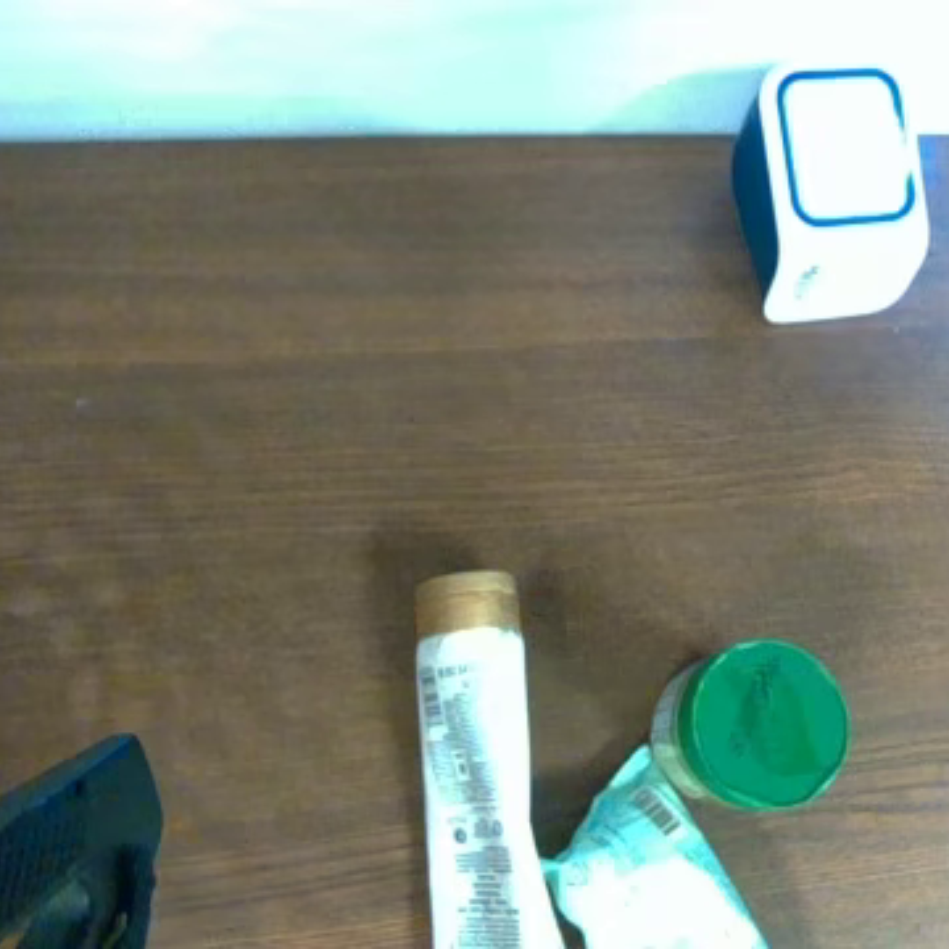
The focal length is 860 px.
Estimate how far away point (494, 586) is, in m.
0.379
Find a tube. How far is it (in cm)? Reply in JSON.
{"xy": [491, 910], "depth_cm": 34.7}
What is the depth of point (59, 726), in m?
0.384
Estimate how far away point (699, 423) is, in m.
0.479
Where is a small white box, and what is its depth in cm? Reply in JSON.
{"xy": [831, 206], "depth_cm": 45.7}
